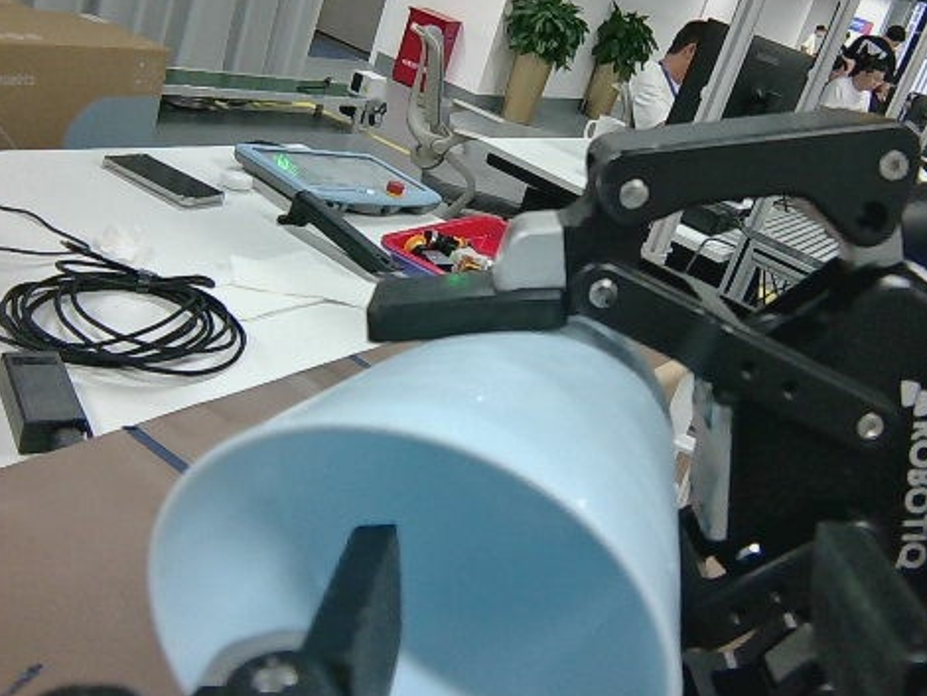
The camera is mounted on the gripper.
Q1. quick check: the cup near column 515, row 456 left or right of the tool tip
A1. left

